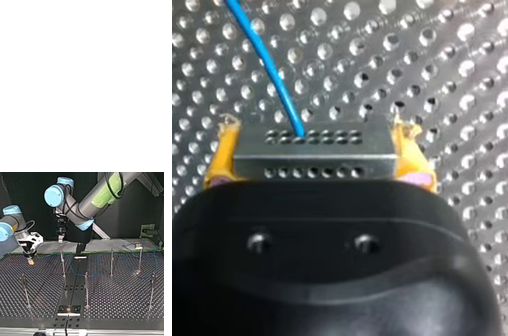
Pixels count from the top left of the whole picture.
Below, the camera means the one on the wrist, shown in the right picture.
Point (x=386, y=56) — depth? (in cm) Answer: Maybe 25.3 cm.
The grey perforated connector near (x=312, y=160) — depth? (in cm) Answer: Maybe 11.8 cm.
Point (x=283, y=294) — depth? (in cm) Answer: Maybe 6.7 cm.
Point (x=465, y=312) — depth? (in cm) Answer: Maybe 7.3 cm.
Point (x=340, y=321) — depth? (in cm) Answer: Maybe 6.6 cm.
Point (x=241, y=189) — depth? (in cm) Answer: Maybe 9.0 cm.
